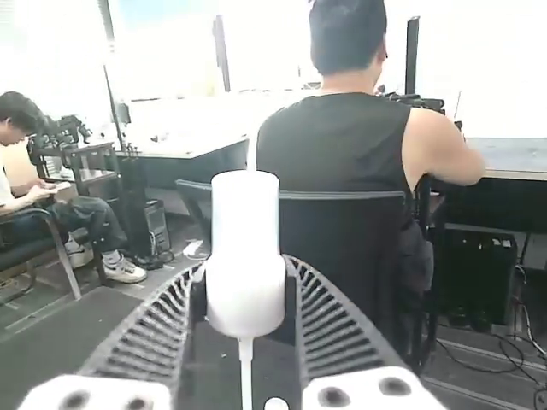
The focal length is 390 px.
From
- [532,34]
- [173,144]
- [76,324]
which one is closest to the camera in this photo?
[76,324]

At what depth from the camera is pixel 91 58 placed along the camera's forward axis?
9.344 ft

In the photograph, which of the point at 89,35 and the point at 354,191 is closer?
the point at 354,191

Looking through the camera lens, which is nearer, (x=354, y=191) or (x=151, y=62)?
(x=354, y=191)

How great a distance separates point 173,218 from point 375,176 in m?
2.37

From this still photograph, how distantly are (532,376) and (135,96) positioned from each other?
2977 mm

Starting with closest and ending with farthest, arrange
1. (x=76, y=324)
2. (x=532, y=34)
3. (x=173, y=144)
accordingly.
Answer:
(x=76, y=324)
(x=532, y=34)
(x=173, y=144)

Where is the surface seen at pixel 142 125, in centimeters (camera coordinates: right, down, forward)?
(-97.8, -58.9, 301.6)

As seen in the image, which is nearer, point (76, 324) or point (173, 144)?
point (76, 324)

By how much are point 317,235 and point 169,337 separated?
0.58 meters

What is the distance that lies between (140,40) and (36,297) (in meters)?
1.90

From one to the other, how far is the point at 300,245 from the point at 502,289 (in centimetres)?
115.8

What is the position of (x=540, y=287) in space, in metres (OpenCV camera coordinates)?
(1.142, 0.363, 1.625)

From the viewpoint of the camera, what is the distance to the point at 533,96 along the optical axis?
1837 millimetres

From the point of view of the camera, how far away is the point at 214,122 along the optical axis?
2.81m

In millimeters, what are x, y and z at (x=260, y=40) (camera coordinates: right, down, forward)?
(-51, -1020, 2470)

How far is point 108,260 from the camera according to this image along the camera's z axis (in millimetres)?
2140

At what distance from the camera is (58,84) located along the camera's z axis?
2.70 m

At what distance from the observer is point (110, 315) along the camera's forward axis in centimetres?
66.2

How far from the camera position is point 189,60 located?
2.75 meters

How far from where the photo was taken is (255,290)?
11.6 centimetres

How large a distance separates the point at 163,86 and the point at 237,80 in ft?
2.09

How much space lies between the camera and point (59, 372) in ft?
1.81
